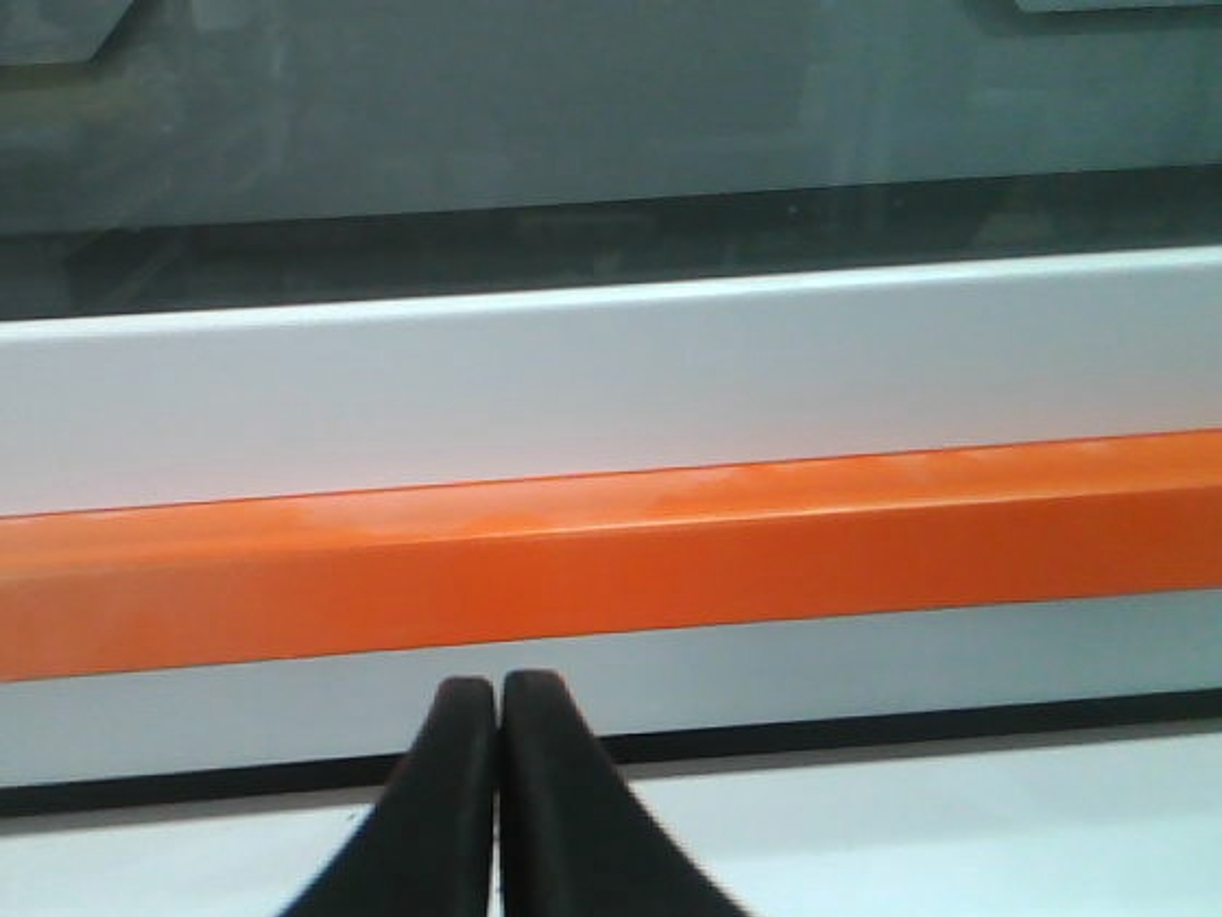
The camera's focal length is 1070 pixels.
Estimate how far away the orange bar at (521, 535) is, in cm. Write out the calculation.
True size: about 3.0 cm
Edges: (517, 481), (529, 635)
Size in pixels = sqrt((529 - 517)^2 + (635 - 481)^2) = 154 px
Depth = focal length * true size / size in pixels = 1070 * 3.0 / 154 = 20.8 cm
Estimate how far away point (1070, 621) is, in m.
0.23
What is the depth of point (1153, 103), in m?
0.88
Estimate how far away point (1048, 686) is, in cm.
23.6
